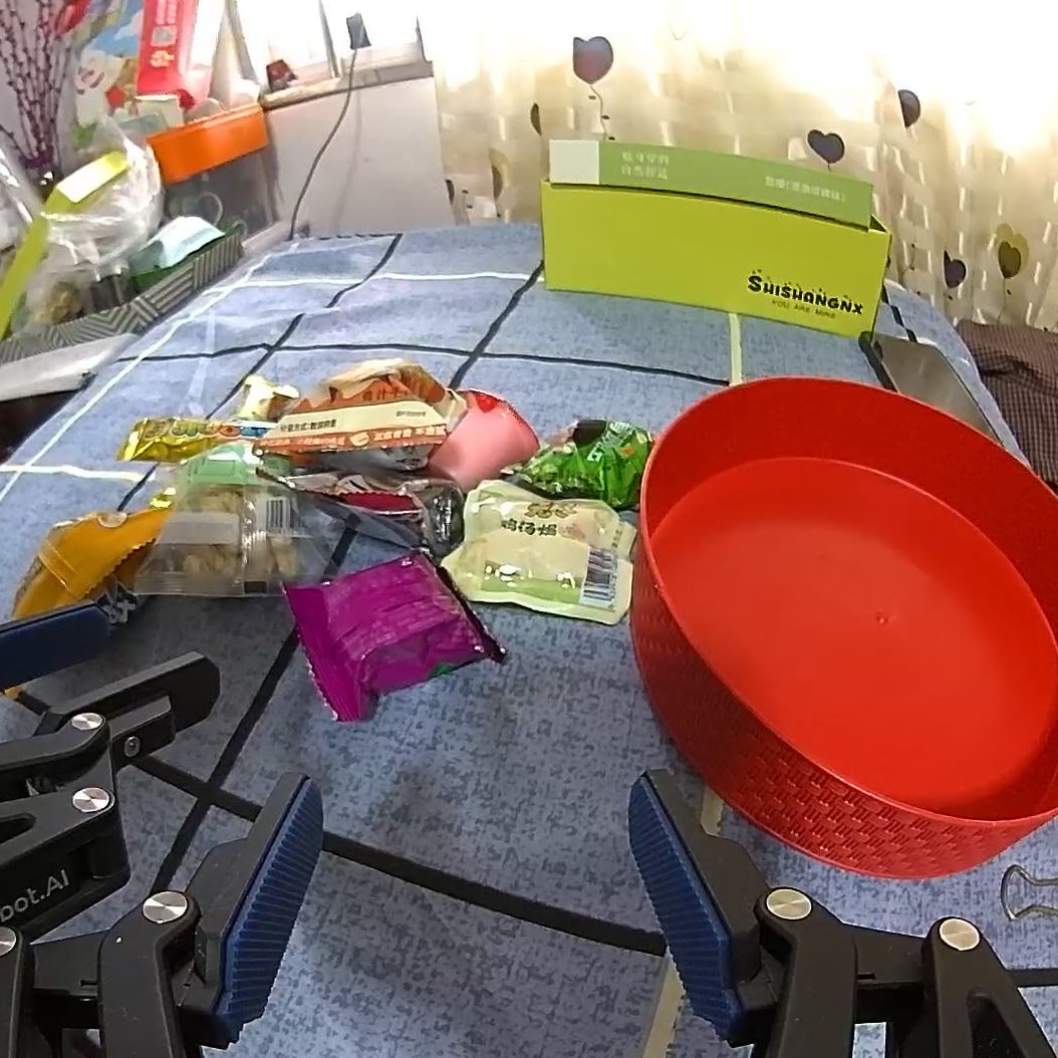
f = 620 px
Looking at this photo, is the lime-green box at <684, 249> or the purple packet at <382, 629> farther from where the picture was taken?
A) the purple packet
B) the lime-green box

B) the lime-green box

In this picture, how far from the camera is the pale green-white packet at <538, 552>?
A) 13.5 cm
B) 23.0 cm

B) 23.0 cm

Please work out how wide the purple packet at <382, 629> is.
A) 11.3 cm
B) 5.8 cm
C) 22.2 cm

B) 5.8 cm

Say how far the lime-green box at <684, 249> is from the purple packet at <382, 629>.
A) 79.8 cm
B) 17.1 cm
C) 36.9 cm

C) 36.9 cm

